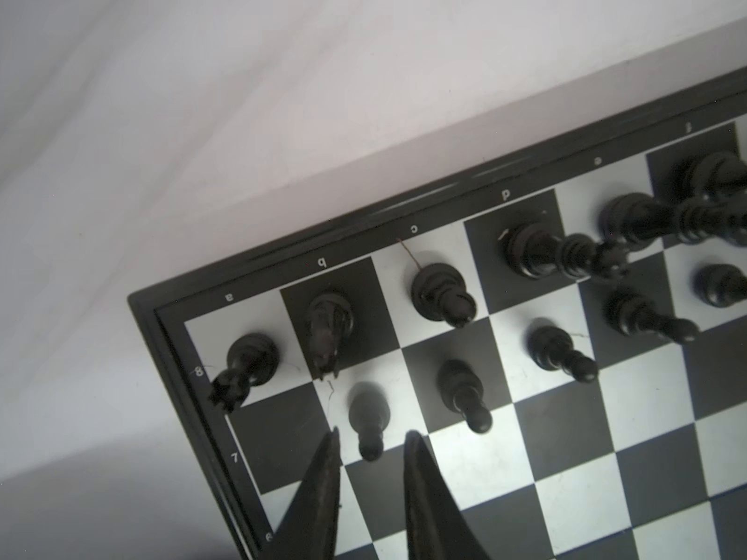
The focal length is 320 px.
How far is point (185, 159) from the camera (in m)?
0.127
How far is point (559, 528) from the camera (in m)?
0.135
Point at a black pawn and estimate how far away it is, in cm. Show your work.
Position in the image: (369, 412)
Edges: (348, 421), (389, 421)
Span in the image = 389 - 348 = 41 px
Physical span ≈ 1.6 cm
Distance from the camera = focal length · physical span / span in the image = 320 · 1.6 / 41 = 12.5 cm
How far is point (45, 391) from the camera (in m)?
0.136
